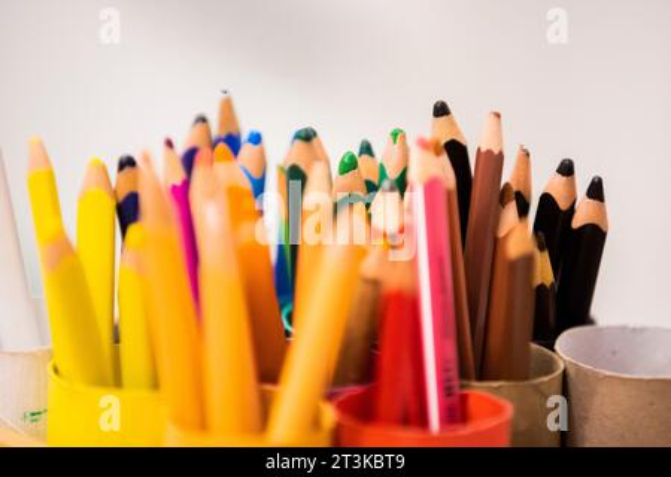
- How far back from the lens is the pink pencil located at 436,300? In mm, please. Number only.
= 333
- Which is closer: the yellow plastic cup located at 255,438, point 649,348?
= yellow plastic cup located at 255,438
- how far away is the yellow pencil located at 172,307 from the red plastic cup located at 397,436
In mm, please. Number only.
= 68
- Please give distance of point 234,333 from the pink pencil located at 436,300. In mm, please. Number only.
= 54
